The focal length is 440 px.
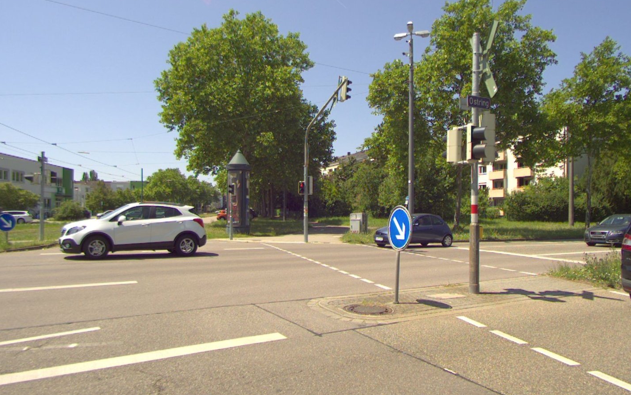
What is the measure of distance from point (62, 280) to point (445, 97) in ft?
24.9

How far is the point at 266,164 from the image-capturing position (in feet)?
132

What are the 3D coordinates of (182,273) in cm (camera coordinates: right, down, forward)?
(-276, 151, 897)

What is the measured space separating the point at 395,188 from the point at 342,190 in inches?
497

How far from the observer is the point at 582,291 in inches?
291

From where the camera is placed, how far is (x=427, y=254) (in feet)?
41.4

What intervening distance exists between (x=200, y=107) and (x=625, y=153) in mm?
31996

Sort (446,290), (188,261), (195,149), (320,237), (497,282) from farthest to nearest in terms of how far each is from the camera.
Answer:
1. (195,149)
2. (320,237)
3. (188,261)
4. (497,282)
5. (446,290)

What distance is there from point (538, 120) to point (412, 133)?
7215mm

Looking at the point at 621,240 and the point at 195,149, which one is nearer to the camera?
the point at 621,240

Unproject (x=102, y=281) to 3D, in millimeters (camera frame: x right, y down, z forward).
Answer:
(-3868, 1457, 7822)

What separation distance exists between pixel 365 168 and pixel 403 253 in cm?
4300

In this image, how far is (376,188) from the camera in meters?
48.8

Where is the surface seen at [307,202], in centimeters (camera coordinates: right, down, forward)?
(-116, 67, 6359)

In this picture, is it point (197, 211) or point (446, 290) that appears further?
point (197, 211)

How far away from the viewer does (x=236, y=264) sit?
1045 cm

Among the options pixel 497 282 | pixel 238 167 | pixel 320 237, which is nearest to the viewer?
pixel 497 282

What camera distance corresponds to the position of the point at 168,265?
10.3m

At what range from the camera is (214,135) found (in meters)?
30.8

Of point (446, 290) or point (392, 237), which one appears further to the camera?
point (446, 290)

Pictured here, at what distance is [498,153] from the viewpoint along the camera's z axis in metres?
68.0

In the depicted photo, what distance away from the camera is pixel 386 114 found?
88.3 feet

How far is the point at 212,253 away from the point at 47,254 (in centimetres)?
455
